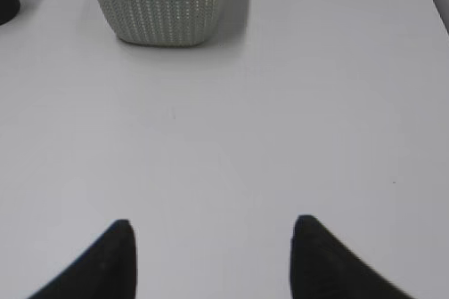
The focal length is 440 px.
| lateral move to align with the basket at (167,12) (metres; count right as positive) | -0.04 |
